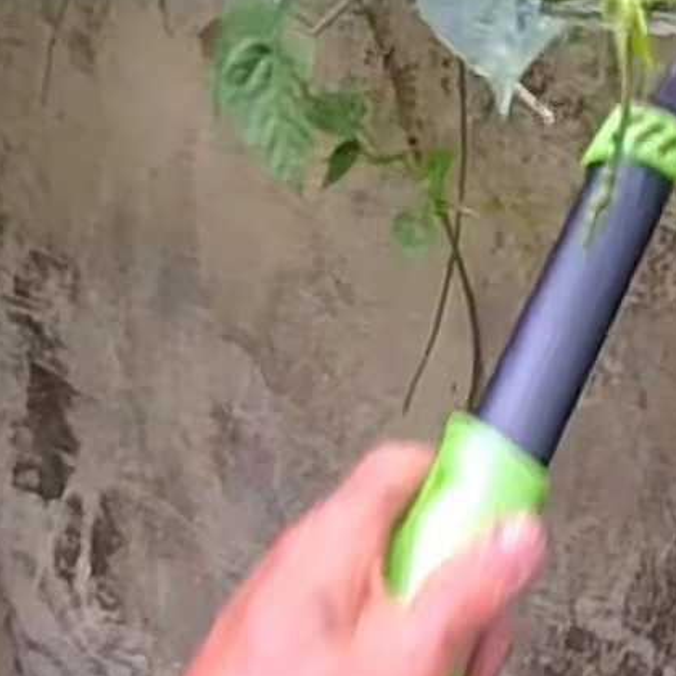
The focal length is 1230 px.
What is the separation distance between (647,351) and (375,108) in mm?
185

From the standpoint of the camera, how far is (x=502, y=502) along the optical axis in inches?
15.01

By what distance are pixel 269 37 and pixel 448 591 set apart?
28.9 centimetres

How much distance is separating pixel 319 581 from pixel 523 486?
0.274ft

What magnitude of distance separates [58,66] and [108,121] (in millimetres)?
38

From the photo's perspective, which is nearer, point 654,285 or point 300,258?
point 654,285

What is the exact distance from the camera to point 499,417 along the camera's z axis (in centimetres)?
39.8

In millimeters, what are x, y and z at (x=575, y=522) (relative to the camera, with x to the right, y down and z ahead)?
(138, 107, 703)

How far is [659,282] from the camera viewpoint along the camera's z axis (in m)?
0.604

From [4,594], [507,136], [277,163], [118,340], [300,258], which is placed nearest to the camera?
[277,163]

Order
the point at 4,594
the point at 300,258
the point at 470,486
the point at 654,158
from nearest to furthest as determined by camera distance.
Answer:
1. the point at 470,486
2. the point at 654,158
3. the point at 300,258
4. the point at 4,594

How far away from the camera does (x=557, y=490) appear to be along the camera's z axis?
28.03 inches

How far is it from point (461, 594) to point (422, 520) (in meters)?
0.042

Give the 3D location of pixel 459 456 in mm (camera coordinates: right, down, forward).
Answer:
(39, 38, 390)

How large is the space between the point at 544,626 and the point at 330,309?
23.9 centimetres

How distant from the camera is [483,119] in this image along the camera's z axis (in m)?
0.600

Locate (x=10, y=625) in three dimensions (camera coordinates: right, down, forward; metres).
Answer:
(-0.256, 0.226, 0.983)

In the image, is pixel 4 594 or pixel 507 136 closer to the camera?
pixel 507 136

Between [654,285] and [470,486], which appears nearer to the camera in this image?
[470,486]

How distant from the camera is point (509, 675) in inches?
30.54

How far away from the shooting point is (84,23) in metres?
0.680

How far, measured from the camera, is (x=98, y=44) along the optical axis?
68.5 cm

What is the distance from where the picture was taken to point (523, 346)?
0.409m
